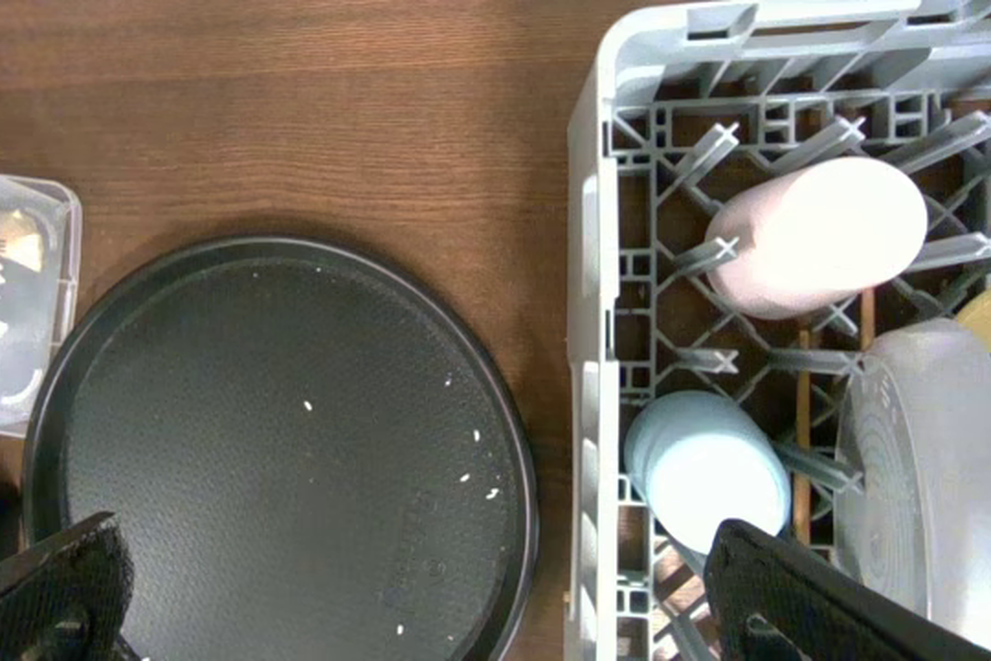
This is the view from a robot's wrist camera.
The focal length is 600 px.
<question>Which way is the light-blue cup at (x=705, y=470) from the gripper, left or right?
[A] left [B] right</question>
<answer>[B]</answer>
<question>Compute the distance along the gripper's forward axis from the finger tips to the light-blue cup at (x=705, y=470).
[A] 72 mm [B] 142 mm</question>
<answer>[B]</answer>
